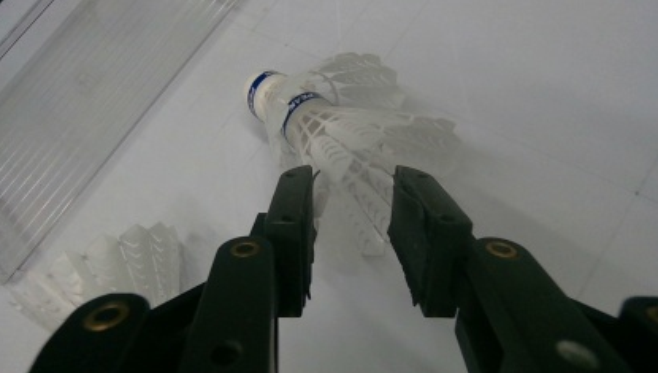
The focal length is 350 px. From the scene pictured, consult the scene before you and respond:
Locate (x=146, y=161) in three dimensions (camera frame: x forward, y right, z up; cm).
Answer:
(20.6, -11.0, 1.5)

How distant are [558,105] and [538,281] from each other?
11.6cm

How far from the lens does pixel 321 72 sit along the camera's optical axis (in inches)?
5.72

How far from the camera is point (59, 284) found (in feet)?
0.398

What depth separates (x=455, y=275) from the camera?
0.077 metres

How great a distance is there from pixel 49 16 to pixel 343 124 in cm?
33.0

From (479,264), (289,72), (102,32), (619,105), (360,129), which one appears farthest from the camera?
(102,32)

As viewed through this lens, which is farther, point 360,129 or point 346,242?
point 346,242

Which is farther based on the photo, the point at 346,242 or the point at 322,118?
the point at 346,242

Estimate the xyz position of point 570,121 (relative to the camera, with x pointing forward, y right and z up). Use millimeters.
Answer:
(144, 101, 27)

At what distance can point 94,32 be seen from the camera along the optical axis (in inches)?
10.54

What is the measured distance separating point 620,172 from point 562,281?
0.049 meters

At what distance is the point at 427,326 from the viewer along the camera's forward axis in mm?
133

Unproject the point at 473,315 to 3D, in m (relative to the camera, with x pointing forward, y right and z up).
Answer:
(0.068, 0.029, -0.026)

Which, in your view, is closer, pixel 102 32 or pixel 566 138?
pixel 566 138

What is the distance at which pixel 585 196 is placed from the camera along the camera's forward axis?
0.132 meters

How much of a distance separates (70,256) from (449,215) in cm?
12.9

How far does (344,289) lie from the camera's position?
0.481 feet

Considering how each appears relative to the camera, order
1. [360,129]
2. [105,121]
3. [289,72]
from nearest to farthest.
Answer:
[360,129]
[289,72]
[105,121]

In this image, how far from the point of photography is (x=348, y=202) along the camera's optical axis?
0.126m

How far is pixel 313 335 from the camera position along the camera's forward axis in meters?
0.144

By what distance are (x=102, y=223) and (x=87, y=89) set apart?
0.109 m

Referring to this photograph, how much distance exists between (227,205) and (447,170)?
0.358ft
